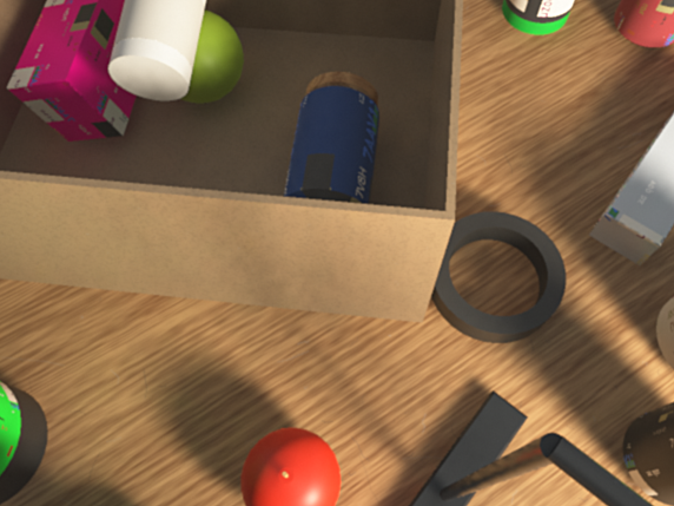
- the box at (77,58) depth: 48.0 centimeters
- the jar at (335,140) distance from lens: 45.9 centimeters
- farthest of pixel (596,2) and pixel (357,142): pixel (596,2)
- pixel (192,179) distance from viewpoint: 52.9 centimeters
